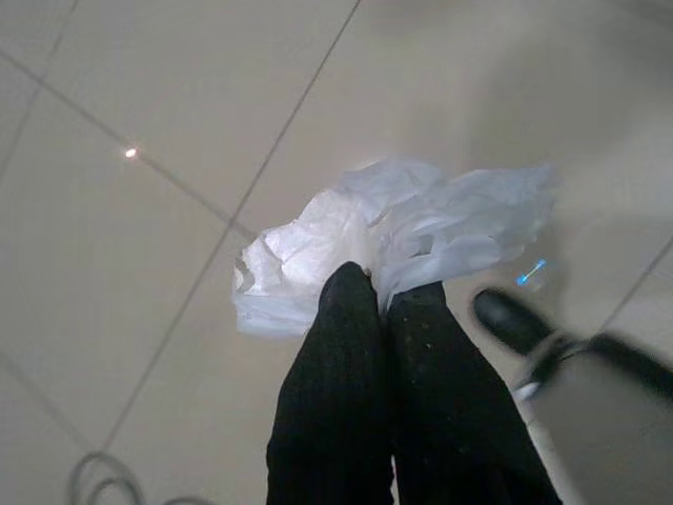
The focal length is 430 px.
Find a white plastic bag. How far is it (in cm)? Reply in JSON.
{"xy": [414, 226], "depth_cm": 9.3}
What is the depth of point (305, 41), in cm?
70.0
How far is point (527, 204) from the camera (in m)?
0.092
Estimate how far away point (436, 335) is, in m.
0.065
